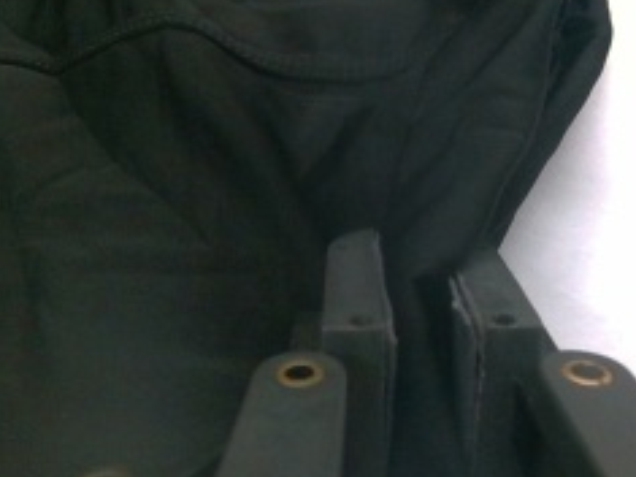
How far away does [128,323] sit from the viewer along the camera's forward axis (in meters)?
0.141

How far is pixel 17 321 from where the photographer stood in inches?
6.02

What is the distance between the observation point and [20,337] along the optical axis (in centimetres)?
14.9

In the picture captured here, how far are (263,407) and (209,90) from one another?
118 millimetres

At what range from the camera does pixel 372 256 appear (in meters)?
0.100

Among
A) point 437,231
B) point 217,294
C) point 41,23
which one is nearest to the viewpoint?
point 437,231

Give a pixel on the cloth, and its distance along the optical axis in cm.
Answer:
(117, 193), 17.1 cm

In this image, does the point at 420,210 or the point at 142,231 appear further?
the point at 142,231

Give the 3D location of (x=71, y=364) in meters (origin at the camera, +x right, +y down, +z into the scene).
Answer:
(-0.056, 0.029, 0.136)

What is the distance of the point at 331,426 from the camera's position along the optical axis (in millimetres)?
63

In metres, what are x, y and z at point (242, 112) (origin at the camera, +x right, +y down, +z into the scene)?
(-0.021, -0.035, 0.164)

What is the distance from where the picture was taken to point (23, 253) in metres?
0.166

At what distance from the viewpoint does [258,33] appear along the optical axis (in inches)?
6.71

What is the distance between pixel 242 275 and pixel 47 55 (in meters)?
0.106

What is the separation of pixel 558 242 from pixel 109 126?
134 mm

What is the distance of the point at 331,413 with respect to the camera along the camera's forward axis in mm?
64

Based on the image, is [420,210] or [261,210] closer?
[420,210]
